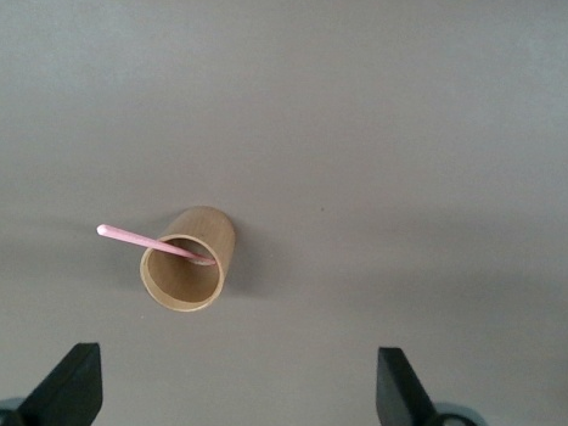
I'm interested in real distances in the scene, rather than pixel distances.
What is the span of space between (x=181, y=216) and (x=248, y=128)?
12.9 cm

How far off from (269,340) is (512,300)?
1.025 feet

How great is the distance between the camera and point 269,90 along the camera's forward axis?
0.543 meters

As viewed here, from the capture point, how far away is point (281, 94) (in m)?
0.544

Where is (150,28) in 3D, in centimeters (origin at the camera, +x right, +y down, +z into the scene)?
(-15.4, -21.2, 52.6)

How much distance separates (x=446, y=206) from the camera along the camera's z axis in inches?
22.64

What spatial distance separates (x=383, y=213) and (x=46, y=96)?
0.428 meters

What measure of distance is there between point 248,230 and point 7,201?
30.2cm

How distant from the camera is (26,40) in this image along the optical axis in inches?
20.81

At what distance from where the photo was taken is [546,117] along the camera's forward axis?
550 mm

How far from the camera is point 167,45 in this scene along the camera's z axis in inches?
20.88

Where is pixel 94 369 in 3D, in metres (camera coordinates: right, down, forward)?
(-0.058, 0.048, 0.146)

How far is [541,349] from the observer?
62.0 centimetres

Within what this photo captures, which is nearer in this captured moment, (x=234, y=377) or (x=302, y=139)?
(x=302, y=139)

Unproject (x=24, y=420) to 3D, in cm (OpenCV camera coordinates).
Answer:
(-6.2, 5.0, 11.4)

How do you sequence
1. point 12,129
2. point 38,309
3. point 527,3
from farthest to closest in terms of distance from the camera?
point 38,309, point 12,129, point 527,3

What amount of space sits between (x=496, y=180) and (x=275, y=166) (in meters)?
0.267

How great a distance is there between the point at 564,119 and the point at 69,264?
0.628 meters

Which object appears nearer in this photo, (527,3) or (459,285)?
(527,3)

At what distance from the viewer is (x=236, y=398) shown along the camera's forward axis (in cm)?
63.7

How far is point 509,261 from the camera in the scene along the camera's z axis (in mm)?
591

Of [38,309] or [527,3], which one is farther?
[38,309]

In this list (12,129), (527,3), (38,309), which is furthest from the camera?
(38,309)
